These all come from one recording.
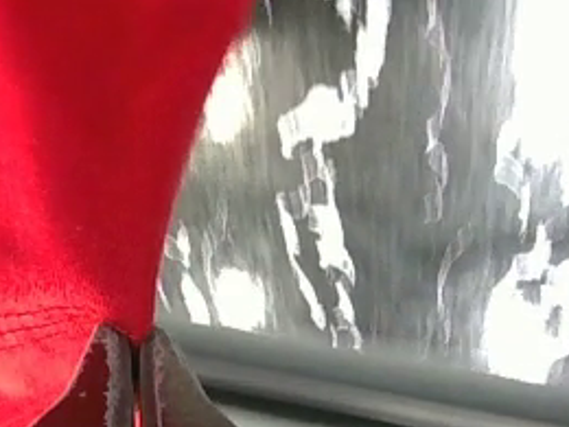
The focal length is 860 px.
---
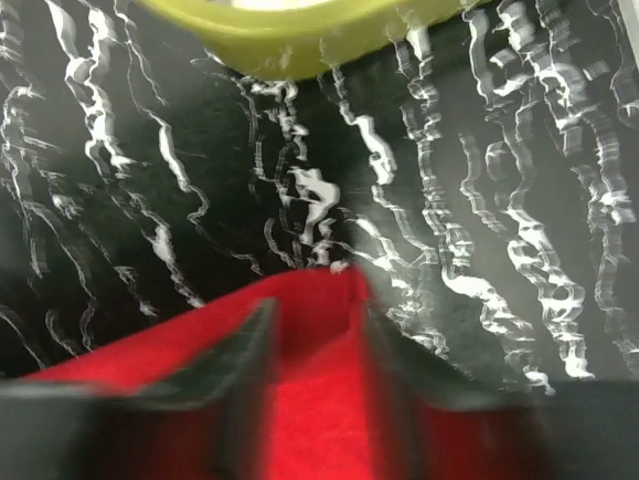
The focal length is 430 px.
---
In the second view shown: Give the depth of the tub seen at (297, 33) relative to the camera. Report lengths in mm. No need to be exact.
The tub seen at (297, 33) has a depth from the camera of 163 millimetres.
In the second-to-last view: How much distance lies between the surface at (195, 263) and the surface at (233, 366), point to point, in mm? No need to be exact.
The surface at (195, 263) and the surface at (233, 366) sit about 44 millimetres from each other.
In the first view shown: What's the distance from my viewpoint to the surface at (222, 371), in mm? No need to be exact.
From where the picture was taken, the surface at (222, 371) is about 303 millimetres away.
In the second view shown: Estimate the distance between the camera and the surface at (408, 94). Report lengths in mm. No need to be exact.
The surface at (408, 94) has a depth from the camera of 318 millimetres.
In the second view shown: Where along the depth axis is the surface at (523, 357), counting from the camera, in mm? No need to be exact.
Measured from the camera, the surface at (523, 357) is 345 millimetres away.
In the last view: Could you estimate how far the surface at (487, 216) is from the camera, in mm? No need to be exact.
The distance between the lens and the surface at (487, 216) is 330 millimetres.
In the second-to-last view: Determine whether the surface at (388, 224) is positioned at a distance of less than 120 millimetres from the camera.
no
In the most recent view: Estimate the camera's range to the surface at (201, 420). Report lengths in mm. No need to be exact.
The surface at (201, 420) appears at a camera distance of 62 millimetres.
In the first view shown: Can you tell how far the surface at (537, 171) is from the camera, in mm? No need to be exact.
The camera is separated from the surface at (537, 171) by 231 millimetres.
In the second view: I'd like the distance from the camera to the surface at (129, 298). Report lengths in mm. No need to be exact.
Seen from the camera, the surface at (129, 298) lies at a depth of 338 millimetres.
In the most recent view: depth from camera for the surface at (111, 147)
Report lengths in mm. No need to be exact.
The surface at (111, 147) sits 323 millimetres from the camera.
